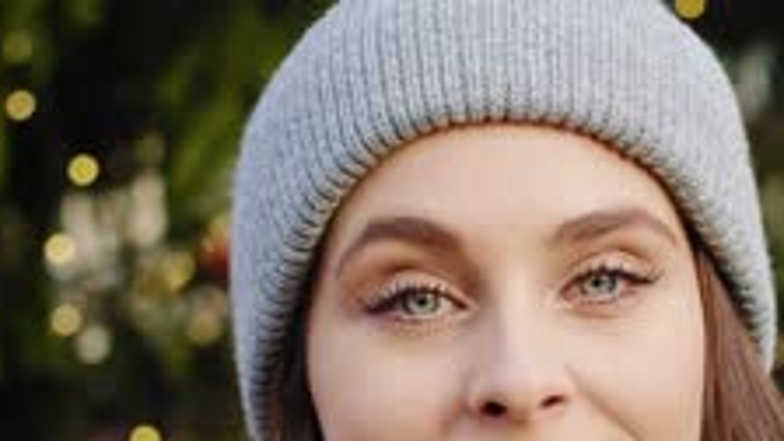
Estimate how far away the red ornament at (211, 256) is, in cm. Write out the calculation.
Opposite edges: (214, 230), (212, 281)
Physical size ≈ 7.0 cm
Size in pixels = √((214 - 212)² + (281 - 230)²) = 51 px
Focal length ≈ 2780 px
Depth = focal length × physical size / size in pixels = 2780 × 7.0 / 51 = 381.6 cm
